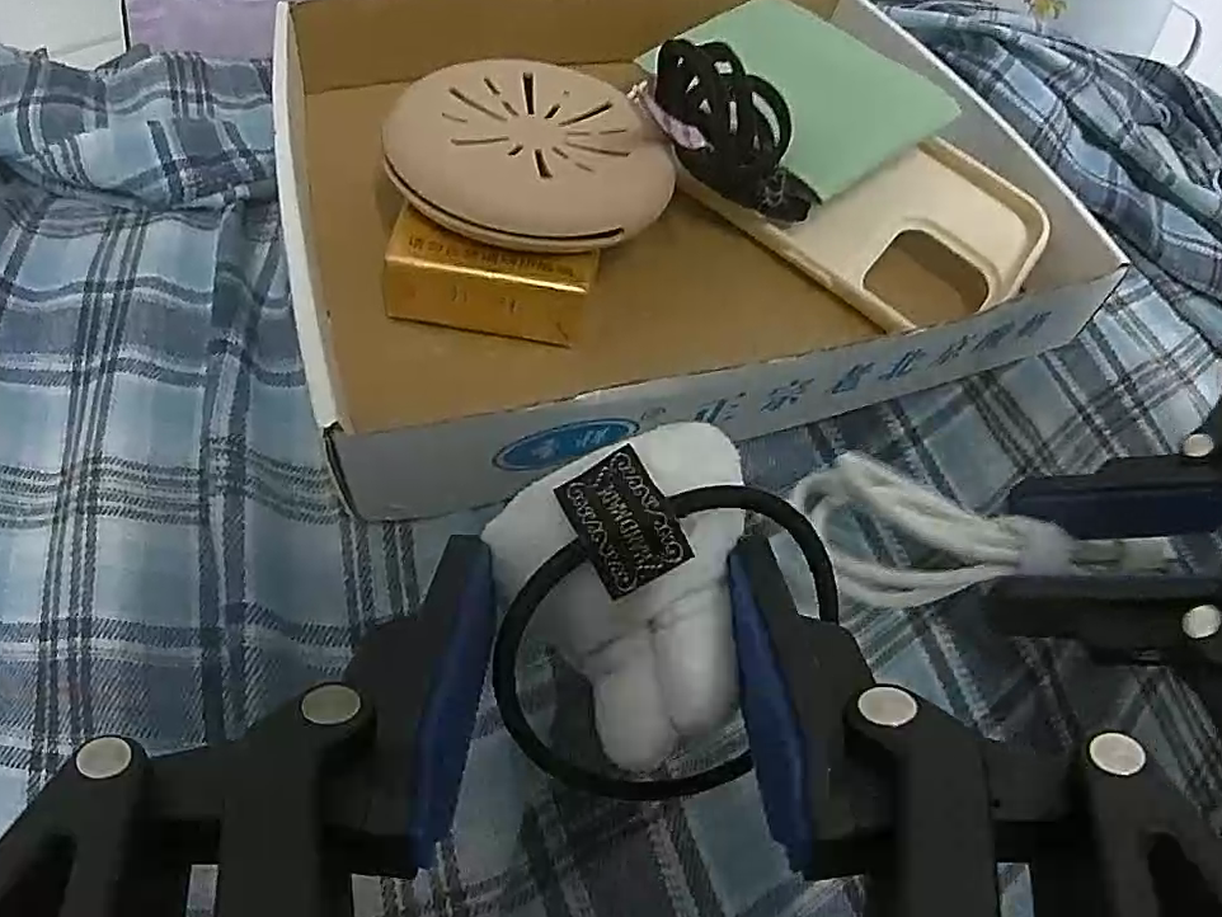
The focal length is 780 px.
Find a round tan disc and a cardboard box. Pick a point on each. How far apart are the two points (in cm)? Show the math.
Round tan disc: at (520, 154), depth ≈ 19.9 cm
Cardboard box: at (704, 327), depth ≈ 21.8 cm
Difference across the image ≈ 6.7 cm
Depth difference = 21.8 - 19.9 = 1.9 cm
Straight-line distance = √(difference across the image² + depth difference²) = √(6.7² + 1.9²) = 7.0 cm
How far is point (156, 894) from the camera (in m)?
0.053
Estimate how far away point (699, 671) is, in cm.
10.6
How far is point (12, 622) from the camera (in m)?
0.134
